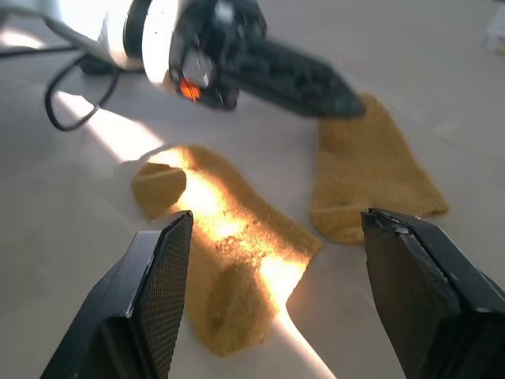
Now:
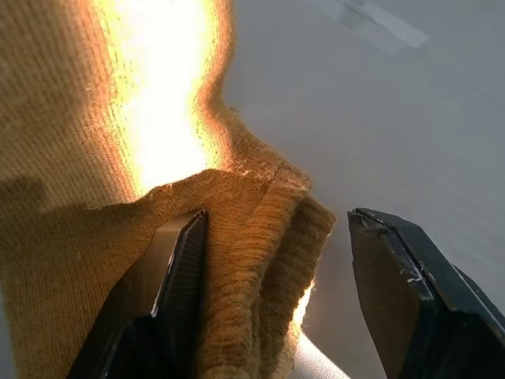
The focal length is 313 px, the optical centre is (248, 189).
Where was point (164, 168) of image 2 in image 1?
[232, 225]
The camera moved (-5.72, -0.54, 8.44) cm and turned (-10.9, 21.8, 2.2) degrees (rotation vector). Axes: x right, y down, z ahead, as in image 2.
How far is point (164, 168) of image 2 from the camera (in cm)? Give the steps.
Match in image 1: (232, 225)
Lens distortion: small
Without the rotation = (232, 225) rotated by (10.9, -21.8, -2.2) degrees = (104, 168)
Parallax in x = 104 - 164 = -60 px
Pixels from centre = 104 - 248 = -144 px
Depth = (focal length * move right - pixels from centre * move ahead) / parallax = (313 * (-5.72) - (-144) * 8.44) / (-60) = (-1790.36 - (-1215.36)) / (-60) = -575 / (-60) = 9.6 cm
